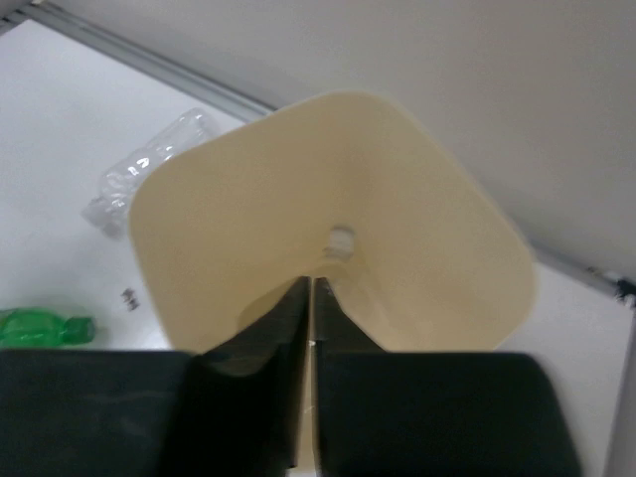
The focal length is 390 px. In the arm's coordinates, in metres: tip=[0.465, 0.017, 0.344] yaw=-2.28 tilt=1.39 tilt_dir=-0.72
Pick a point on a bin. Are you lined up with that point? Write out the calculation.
Bin: at (219, 229)
Spot straight below the gripper: (310, 398)
Gap right in the image: about -0.075 m
Gap up in the image: about 0.101 m
Image right, in the arm's axes = (cos(yaw), sin(yaw)) = (cos(-2.28), sin(-2.28)) = (-0.651, -0.759)
Image up, in the arm's axes = (-sin(yaw), cos(yaw)) = (0.759, -0.651)
Move = gap right * image right + gap up * image up = -0.075 * (-0.651, -0.759) + 0.101 * (0.759, -0.651) = (0.125, -0.009) m
Goal = tip + move = (0.465, 0.017) + (0.125, -0.009) = (0.590, 0.008) m
Distance to move = sqrt(0.125^2 + (-0.009)^2) = 0.125 m
Lined up (within 0.02 m)? 0.125 >= 0.02, so no
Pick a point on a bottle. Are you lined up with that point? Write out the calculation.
Bottle: at (339, 241)
Spot straight below the gripper: (310, 398)
Gap right in the image: about 0.027 m
Gap up in the image: about 0.146 m
Image right, in the arm's axes = (cos(yaw), sin(yaw)) = (cos(-2.28), sin(-2.28)) = (-0.651, -0.759)
Image up, in the arm's axes = (-sin(yaw), cos(yaw)) = (0.759, -0.651)
Move = gap right * image right + gap up * image up = 0.027 * (-0.651, -0.759) + 0.146 * (0.759, -0.651) = (0.093, -0.116) m
Goal = tip + move = (0.465, 0.017) + (0.093, -0.116) = (0.558, -0.099) m
Distance to move = sqrt(0.093^2 + (-0.116)^2) = 0.149 m
Lined up (within 0.02 m)? 0.149 >= 0.02, so no
